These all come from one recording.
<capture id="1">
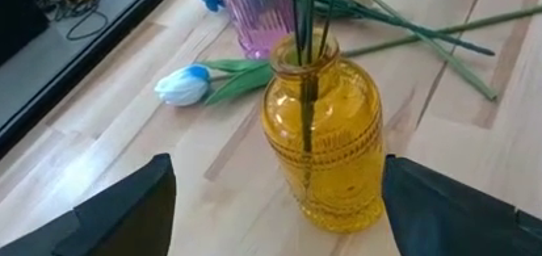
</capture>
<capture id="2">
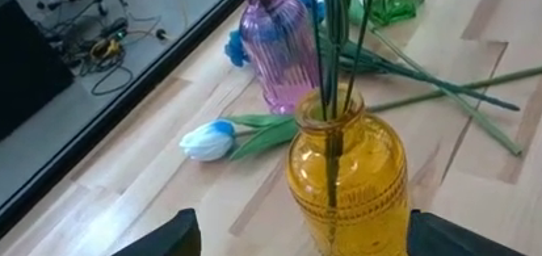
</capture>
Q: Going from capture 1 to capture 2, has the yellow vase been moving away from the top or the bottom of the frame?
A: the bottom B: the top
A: B
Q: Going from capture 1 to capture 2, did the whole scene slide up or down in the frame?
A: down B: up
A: A
